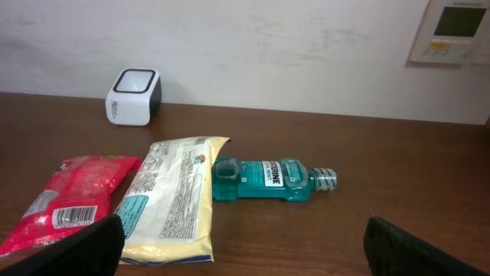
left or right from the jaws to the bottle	Right.
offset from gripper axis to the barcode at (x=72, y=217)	Left: 7 in; down: 5 in.
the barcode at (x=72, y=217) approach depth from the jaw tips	5 in.
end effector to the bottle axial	8 in.
